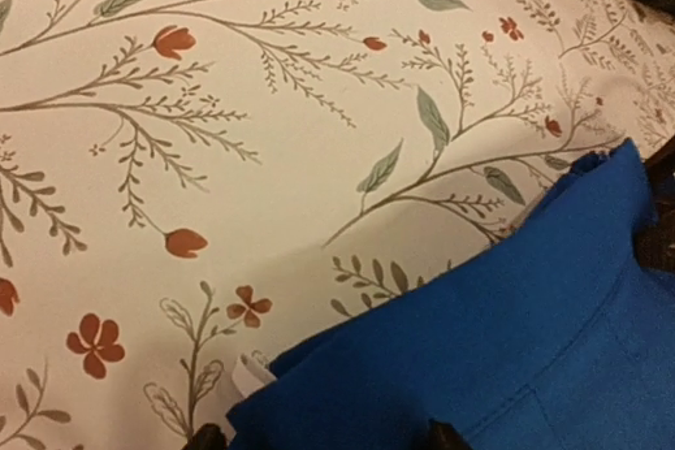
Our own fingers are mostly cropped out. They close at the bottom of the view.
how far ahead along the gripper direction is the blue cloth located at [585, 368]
3.7 cm
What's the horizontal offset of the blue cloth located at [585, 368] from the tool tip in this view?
9.4 cm to the right
